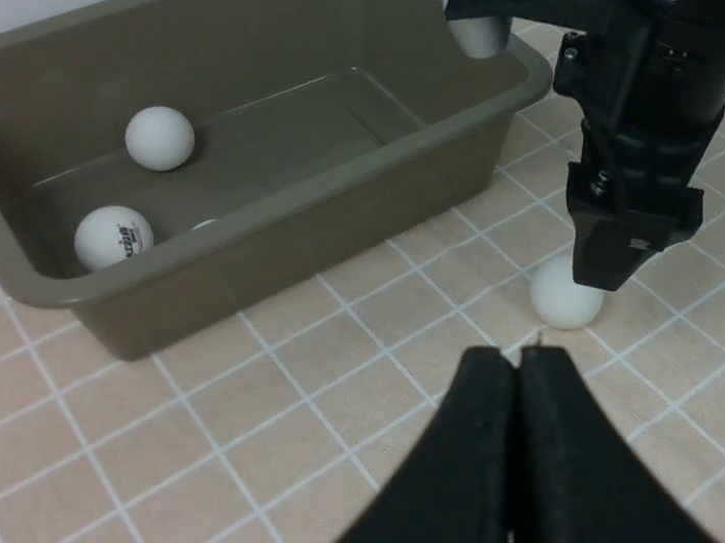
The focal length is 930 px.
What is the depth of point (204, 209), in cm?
57.3
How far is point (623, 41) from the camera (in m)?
0.351
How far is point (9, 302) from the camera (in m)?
0.517
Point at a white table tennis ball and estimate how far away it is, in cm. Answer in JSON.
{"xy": [159, 133], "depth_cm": 57.8}
